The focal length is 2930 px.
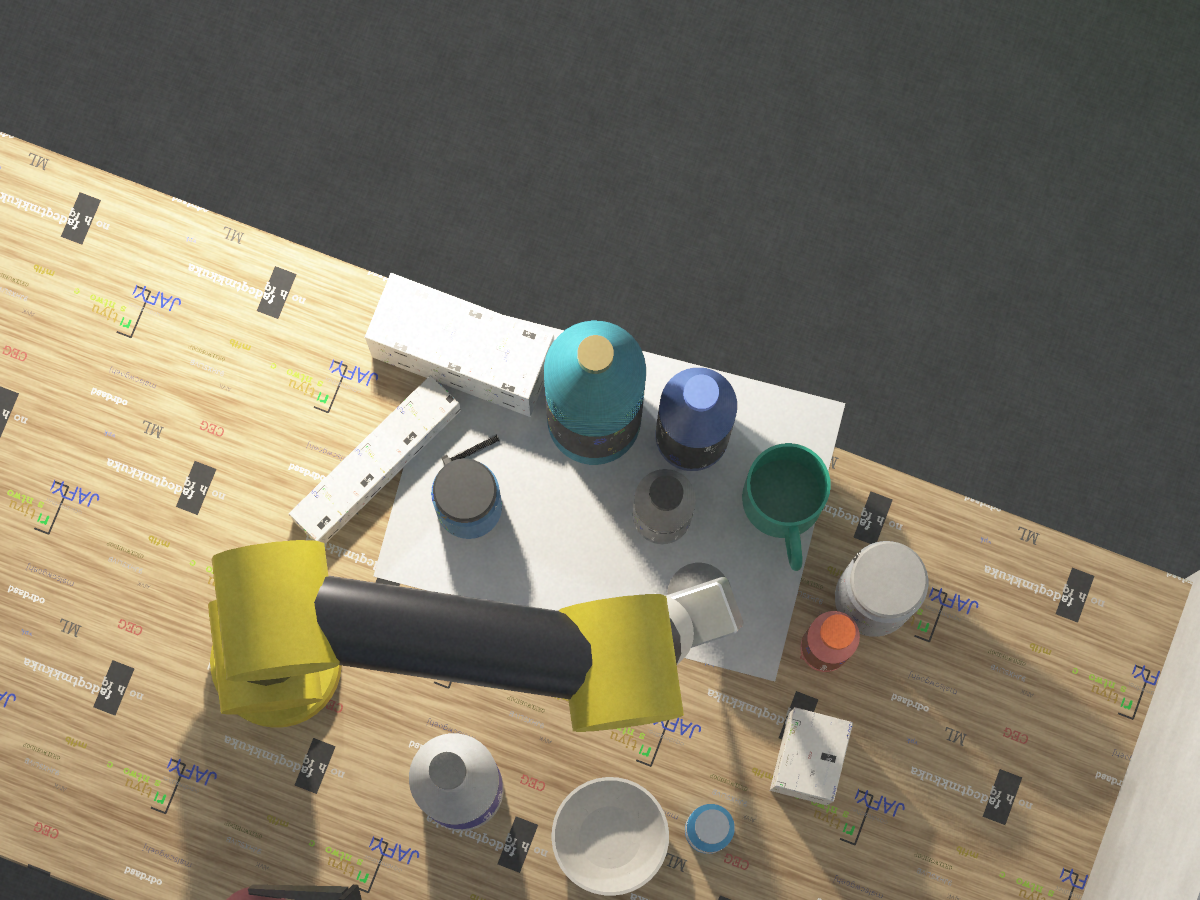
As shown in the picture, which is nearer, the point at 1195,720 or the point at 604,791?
the point at 1195,720

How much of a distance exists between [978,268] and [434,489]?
1253 millimetres

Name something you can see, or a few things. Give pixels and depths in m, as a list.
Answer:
- bottle [594, 391]: 2.473 m

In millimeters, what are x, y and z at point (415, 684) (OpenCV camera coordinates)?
(-170, 216, 2701)

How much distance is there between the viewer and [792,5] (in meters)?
3.733

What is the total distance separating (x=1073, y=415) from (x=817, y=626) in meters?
1.141

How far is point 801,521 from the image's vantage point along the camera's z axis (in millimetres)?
2645

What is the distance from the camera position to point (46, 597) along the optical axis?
2712 millimetres

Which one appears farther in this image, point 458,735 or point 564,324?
point 564,324

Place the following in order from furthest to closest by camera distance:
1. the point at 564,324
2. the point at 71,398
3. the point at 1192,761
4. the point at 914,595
1. the point at 564,324
2. the point at 71,398
3. the point at 914,595
4. the point at 1192,761

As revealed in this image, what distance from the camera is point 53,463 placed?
8.965ft

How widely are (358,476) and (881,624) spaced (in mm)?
496

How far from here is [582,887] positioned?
263.0 centimetres

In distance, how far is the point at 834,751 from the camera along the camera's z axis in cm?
261.3

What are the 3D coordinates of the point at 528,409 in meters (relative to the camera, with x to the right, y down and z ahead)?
(-0.066, -0.037, 2.704)

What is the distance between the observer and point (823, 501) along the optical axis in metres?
2.648

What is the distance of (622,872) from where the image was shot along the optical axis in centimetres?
266.5

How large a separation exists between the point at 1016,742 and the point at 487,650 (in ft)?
2.027
